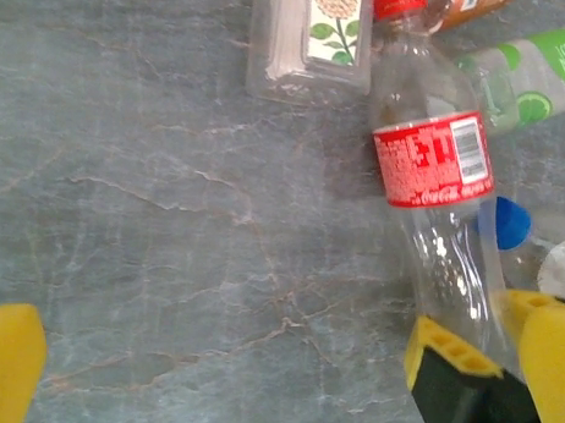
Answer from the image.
Q1. If the image is revealed gradually from the bottom up, which of the green-labelled bottle at (x=538, y=76) or the green-capped bottle at (x=311, y=3) appears last?
A1. The green-capped bottle.

Q2. If the image were flipped so that left becomes right, which side of the green-labelled bottle at (x=538, y=76) would the green-capped bottle at (x=311, y=3) be on, right or left?
A2. Right.

Q3. Answer false or true: the green-labelled bottle at (x=538, y=76) is to the left of the green-capped bottle at (x=311, y=3).
A3. False.

